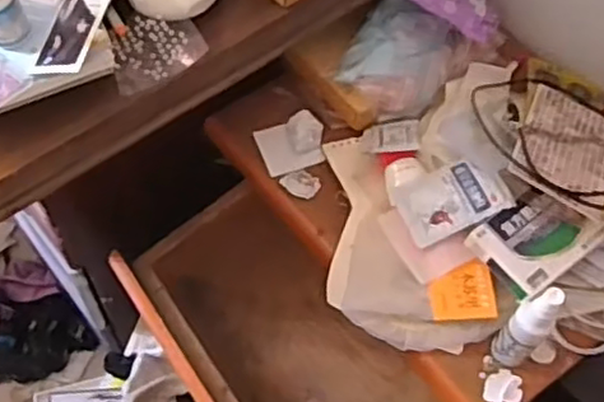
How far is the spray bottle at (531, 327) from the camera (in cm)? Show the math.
Endpoints: (560, 288), (499, 368)
Physical size ≈ 8.2 cm
Size in the image = √((560 - 499)² + (368 - 288)²) = 101 px
Focal length ≈ 730 px
Depth = focal length · physical size / size in the image = 730 · 8.2 / 101 = 59.3 cm
